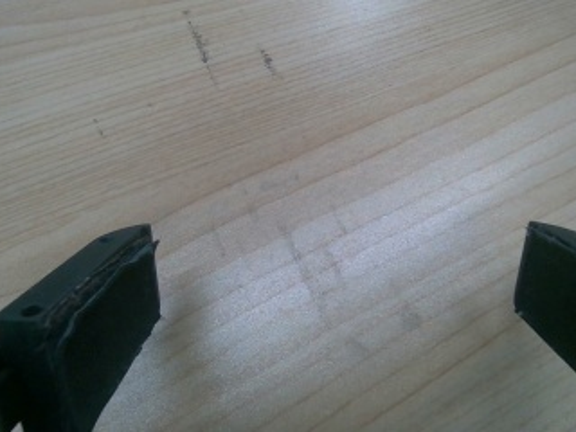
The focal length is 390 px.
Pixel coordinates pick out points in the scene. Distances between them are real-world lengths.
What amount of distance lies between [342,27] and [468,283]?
10.4cm

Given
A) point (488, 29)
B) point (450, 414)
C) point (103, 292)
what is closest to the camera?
point (103, 292)

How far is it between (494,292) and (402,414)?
4.3cm

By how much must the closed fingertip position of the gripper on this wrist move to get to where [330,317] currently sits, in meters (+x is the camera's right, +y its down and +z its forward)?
(-0.001, 0.021, -0.006)

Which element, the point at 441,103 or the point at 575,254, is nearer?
the point at 575,254

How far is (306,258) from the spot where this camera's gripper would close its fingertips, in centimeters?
0.9

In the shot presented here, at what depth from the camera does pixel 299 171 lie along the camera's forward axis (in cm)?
12.4

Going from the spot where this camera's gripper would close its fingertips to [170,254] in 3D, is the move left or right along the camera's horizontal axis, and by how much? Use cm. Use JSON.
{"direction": "left", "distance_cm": 4.7}

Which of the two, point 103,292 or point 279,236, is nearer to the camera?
point 103,292

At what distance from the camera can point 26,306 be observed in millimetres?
55

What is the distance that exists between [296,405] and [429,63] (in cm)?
12.3

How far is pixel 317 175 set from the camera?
0.12 metres

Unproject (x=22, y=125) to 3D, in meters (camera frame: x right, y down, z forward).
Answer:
(-0.091, -0.031, 0.133)

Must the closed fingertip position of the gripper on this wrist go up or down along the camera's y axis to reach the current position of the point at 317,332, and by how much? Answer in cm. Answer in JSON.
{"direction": "down", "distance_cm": 2.5}

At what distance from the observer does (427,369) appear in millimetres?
101

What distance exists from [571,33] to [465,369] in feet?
0.44

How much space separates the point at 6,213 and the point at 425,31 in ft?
0.52

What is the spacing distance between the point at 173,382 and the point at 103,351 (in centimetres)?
4.0

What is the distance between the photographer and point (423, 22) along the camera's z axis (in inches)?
5.89

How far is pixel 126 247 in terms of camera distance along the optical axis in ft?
0.24

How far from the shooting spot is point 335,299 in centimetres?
10.8

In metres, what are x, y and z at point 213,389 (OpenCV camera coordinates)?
(-0.019, 0.044, 0.100)

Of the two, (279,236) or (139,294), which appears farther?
(279,236)

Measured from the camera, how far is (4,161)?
12.8cm

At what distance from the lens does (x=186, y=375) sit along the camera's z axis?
0.332 ft

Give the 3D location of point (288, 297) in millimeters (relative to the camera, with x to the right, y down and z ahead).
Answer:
(0, 23, 109)

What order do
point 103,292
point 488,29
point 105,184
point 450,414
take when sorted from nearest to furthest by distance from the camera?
point 103,292 < point 450,414 < point 105,184 < point 488,29
